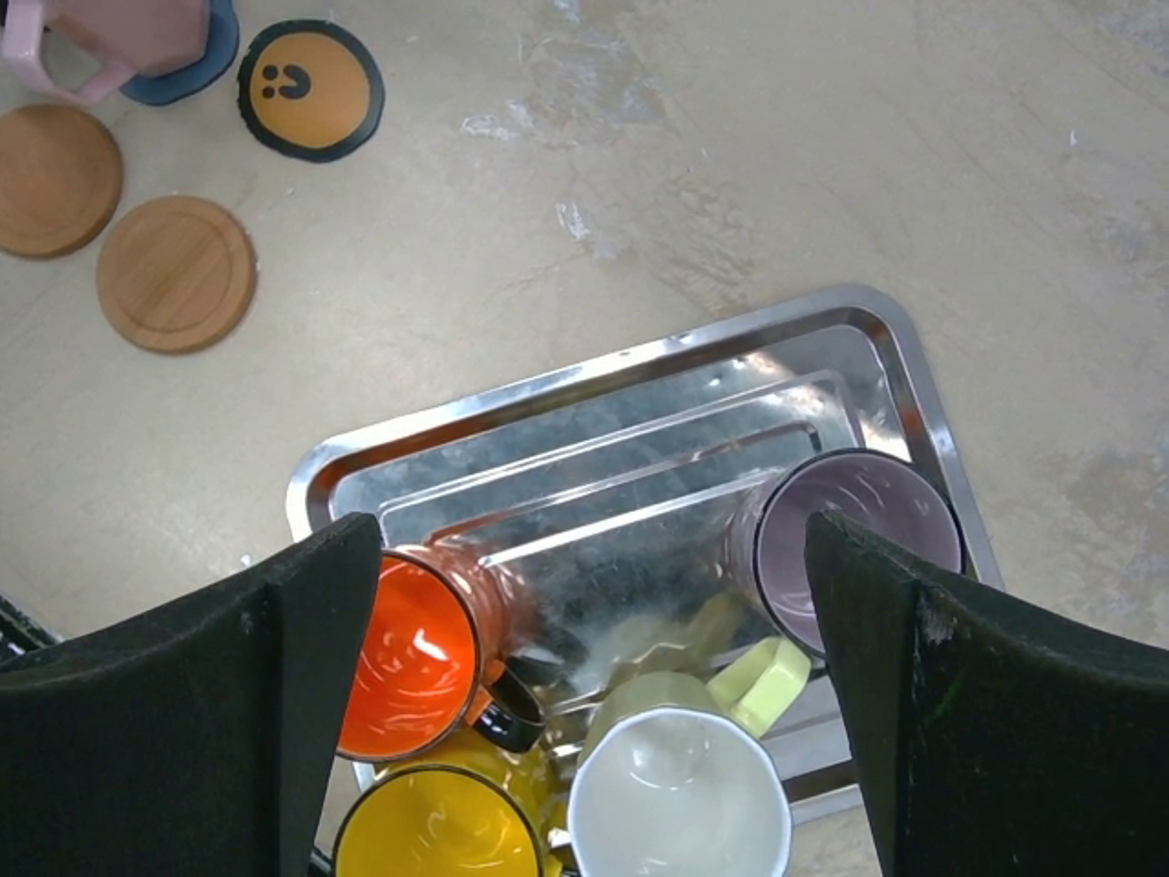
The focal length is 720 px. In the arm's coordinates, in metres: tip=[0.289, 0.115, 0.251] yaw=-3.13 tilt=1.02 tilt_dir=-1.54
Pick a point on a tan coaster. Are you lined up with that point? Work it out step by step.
Tan coaster: at (176, 264)
Where the gripper would land, going straight down: (610, 531)
Error right in the picture ≈ -0.244 m
Error up in the picture ≈ 0.150 m
Picture right, in the arm's axes = (cos(yaw), sin(yaw)) = (cos(-3.13), sin(-3.13)) = (-1.000, -0.012)
Picture up, in the arm's axes = (-sin(yaw), cos(yaw)) = (0.012, -1.000)
Move = error right × picture right + error up × picture up = -0.244 × (-1.000, -0.012) + 0.150 × (0.012, -1.000) = (0.246, -0.147) m
Goal = tip + move = (0.289, 0.115) + (0.246, -0.147) = (0.535, -0.032) m
Distance to move = √(0.246² + (-0.147)²) = 0.287 m
Lined up (within 0.02 m)? 0.287 ≥ 0.02, so no
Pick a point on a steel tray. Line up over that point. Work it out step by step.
Steel tray: at (594, 475)
Where the gripper would land, going straight down: (610, 531)
Error right in the picture ≈ -0.009 m
Error up in the picture ≈ 0.030 m
Picture right, in the arm's axes = (cos(yaw), sin(yaw)) = (cos(-3.13), sin(-3.13)) = (-1.000, -0.012)
Picture up, in the arm's axes = (-sin(yaw), cos(yaw)) = (0.012, -1.000)
Move = error right × picture right + error up × picture up = -0.009 × (-1.000, -0.012) + 0.030 × (0.012, -1.000) = (0.009, -0.030) m
Goal = tip + move = (0.289, 0.115) + (0.009, -0.030) = (0.298, 0.085) m
Distance to move = √(0.009² + (-0.030)²) = 0.031 m
Lined up to begin with (within 0.02 m)? 0.031 ≥ 0.02, so no
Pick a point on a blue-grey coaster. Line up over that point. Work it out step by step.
Blue-grey coaster: at (165, 90)
Where the gripper would land, going straight down: (610, 531)
Error right in the picture ≈ -0.259 m
Error up in the picture ≈ 0.256 m
Picture right, in the arm's axes = (cos(yaw), sin(yaw)) = (cos(-3.13), sin(-3.13)) = (-1.000, -0.012)
Picture up, in the arm's axes = (-sin(yaw), cos(yaw)) = (0.012, -1.000)
Move = error right × picture right + error up × picture up = -0.259 × (-1.000, -0.012) + 0.256 × (0.012, -1.000) = (0.262, -0.253) m
Goal = tip + move = (0.289, 0.115) + (0.262, -0.253) = (0.551, -0.138) m
Distance to move = √(0.262² + (-0.253)²) = 0.364 m
Lined up to begin with (within 0.02 m)? 0.364 ≥ 0.02, so no
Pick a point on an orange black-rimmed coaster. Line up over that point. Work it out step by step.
Orange black-rimmed coaster: at (311, 81)
Where the gripper would land, going straight down: (610, 531)
Error right in the picture ≈ -0.173 m
Error up in the picture ≈ 0.261 m
Picture right, in the arm's axes = (cos(yaw), sin(yaw)) = (cos(-3.13), sin(-3.13)) = (-1.000, -0.012)
Picture up, in the arm's axes = (-sin(yaw), cos(yaw)) = (0.012, -1.000)
Move = error right × picture right + error up × picture up = -0.173 × (-1.000, -0.012) + 0.261 × (0.012, -1.000) = (0.176, -0.259) m
Goal = tip + move = (0.289, 0.115) + (0.176, -0.259) = (0.465, -0.144) m
Distance to move = √(0.176² + (-0.259)²) = 0.313 m
Lined up to begin with (within 0.02 m)? 0.313 ≥ 0.02, so no
